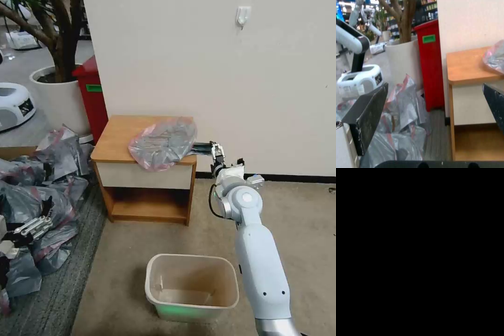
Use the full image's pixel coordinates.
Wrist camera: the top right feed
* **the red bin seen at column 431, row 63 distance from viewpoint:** 92.7 centimeters
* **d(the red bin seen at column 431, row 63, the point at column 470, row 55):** 38.2 centimeters
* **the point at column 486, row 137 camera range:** 65.8 centimeters
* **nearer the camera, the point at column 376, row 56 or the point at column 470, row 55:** the point at column 470, row 55
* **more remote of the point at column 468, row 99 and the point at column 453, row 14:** the point at column 453, row 14
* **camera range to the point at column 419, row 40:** 87.7 centimeters
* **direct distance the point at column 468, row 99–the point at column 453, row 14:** 40.0 centimeters
